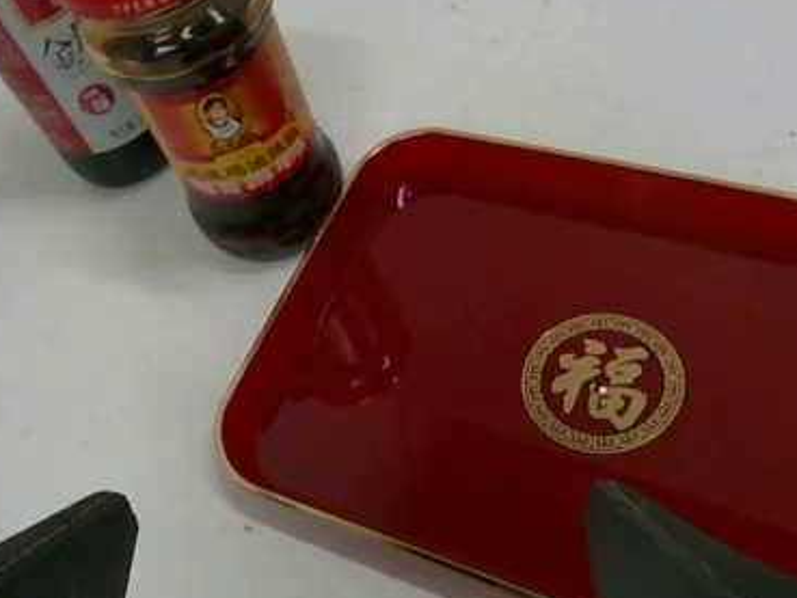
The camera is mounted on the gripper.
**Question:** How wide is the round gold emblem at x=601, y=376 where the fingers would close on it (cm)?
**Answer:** About 5.5 cm, judging by the image.

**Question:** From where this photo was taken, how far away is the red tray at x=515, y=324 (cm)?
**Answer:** It's roughly 31.6 cm from the lens.

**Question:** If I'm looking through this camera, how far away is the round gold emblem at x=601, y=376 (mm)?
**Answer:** That's 298 mm.

